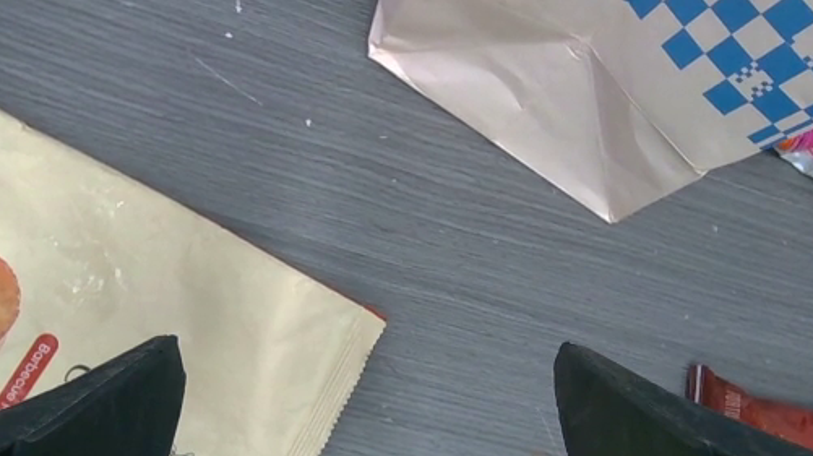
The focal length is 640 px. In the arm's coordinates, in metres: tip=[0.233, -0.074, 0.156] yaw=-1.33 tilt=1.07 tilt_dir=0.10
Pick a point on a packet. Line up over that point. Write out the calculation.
Packet: pixel (17, 263)
Going straight down, the gripper lands at: (298, 370)
Error right in the image ≈ -0.112 m
Error up in the image ≈ 0.040 m
Image right, in the arm's axes = (cos(yaw), sin(yaw)) = (cos(-1.33), sin(-1.33)) = (0.238, -0.971)
Image up, in the arm's axes = (-sin(yaw), cos(yaw)) = (0.971, 0.238)
Move = error right × image right + error up × image up = -0.112 × (0.238, -0.971) + 0.040 × (0.971, 0.238) = (0.012, 0.118) m
Target = tip + move = (0.233, -0.074) + (0.012, 0.118) = (0.245, 0.044) m
Length of the move = √(0.012² + 0.118²) = 0.119 m
Lined up before moving (within 0.02 m)? 0.119 ≥ 0.02, so no
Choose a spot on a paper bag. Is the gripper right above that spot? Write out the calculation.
Paper bag: pixel (633, 39)
Going straight down, the gripper lands at: (298, 370)
Error right in the image ≈ 0.109 m
Error up in the image ≈ 0.120 m
Image right, in the arm's axes = (cos(yaw), sin(yaw)) = (cos(-1.33), sin(-1.33)) = (0.238, -0.971)
Image up, in the arm's axes = (-sin(yaw), cos(yaw)) = (0.971, 0.238)
Move = error right × image right + error up × image up = 0.109 × (0.238, -0.971) + 0.120 × (0.971, 0.238) = (0.142, -0.077) m
Target = tip + move = (0.233, -0.074) + (0.142, -0.077) = (0.375, -0.151) m
Length of the move = √(0.142² + (-0.077)²) = 0.162 m
Lined up (within 0.02 m)? 0.162 ≥ 0.02, so no
